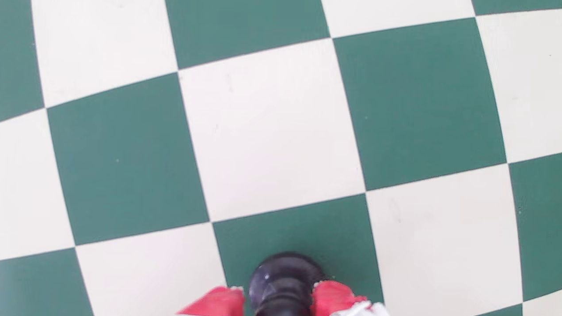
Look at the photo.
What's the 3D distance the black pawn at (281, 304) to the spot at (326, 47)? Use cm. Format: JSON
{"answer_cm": 6.0}
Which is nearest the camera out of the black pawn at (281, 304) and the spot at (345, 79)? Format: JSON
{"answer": "black pawn at (281, 304)"}
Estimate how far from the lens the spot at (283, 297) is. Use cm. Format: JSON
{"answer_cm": 10.8}
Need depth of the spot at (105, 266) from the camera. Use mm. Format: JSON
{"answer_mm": 132}
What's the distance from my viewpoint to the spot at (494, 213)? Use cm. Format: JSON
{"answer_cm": 12.7}
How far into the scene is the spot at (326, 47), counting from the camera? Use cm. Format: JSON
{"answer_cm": 12.7}
